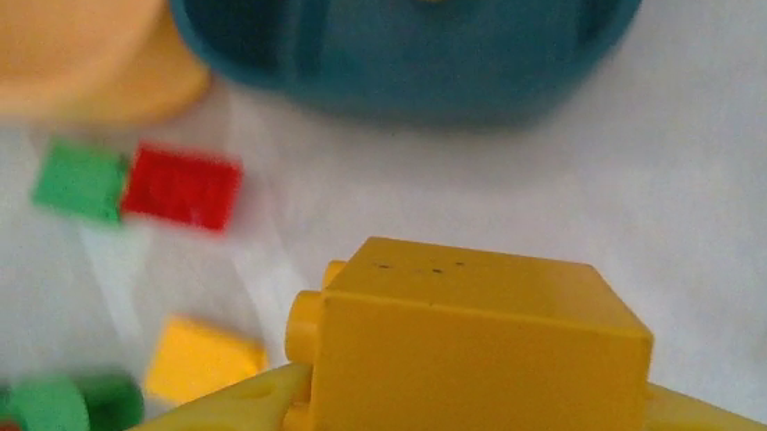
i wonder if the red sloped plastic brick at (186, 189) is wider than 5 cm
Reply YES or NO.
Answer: NO
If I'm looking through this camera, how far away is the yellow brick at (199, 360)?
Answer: 21.4 cm
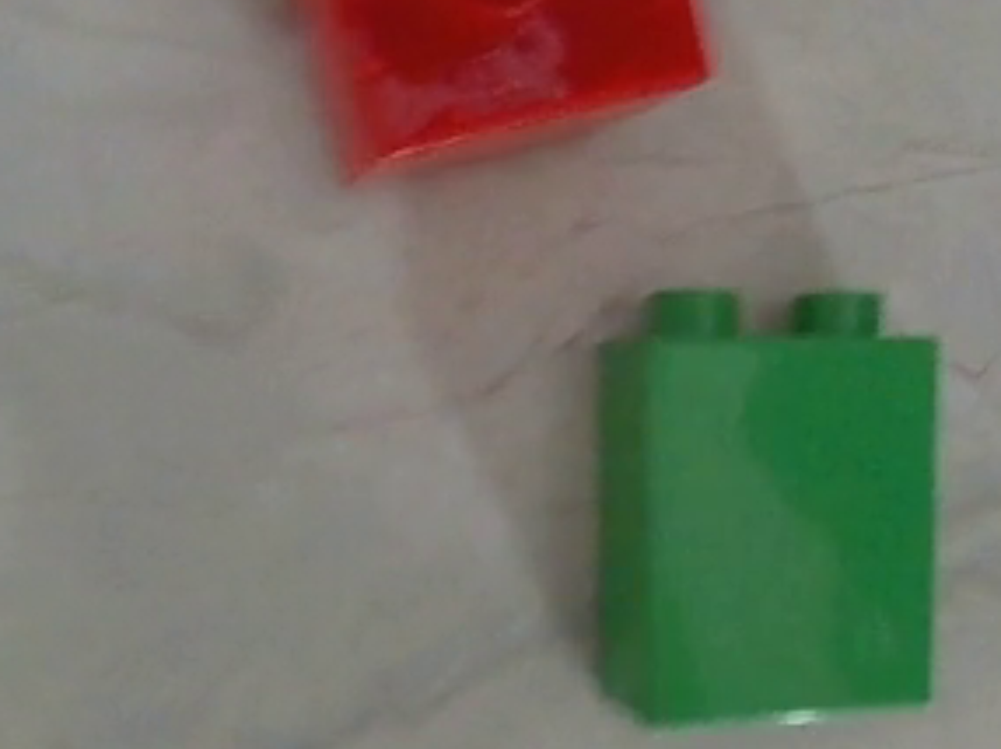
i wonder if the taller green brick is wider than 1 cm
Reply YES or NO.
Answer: YES
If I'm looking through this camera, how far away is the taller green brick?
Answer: 13.3 cm
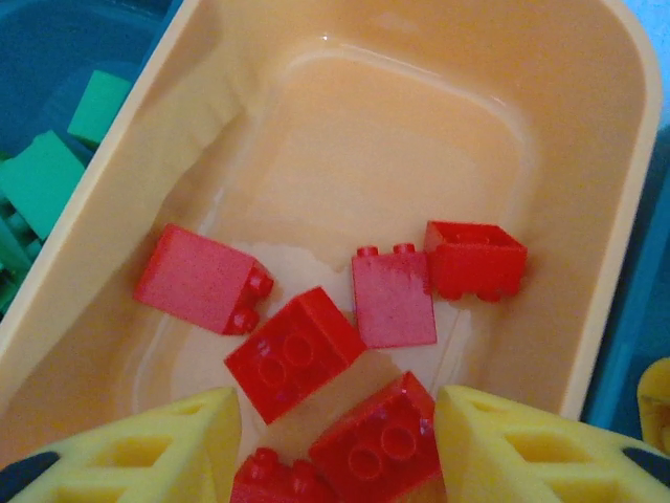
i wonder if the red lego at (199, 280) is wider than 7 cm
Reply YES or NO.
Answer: NO
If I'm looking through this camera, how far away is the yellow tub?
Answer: 19.9 cm
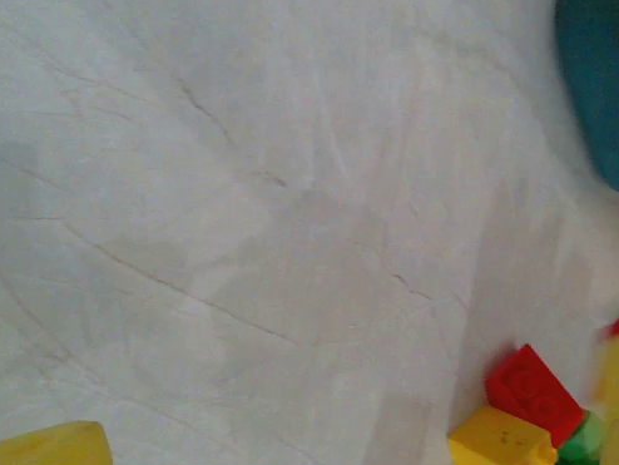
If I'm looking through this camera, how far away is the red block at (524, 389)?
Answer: 25.6 cm
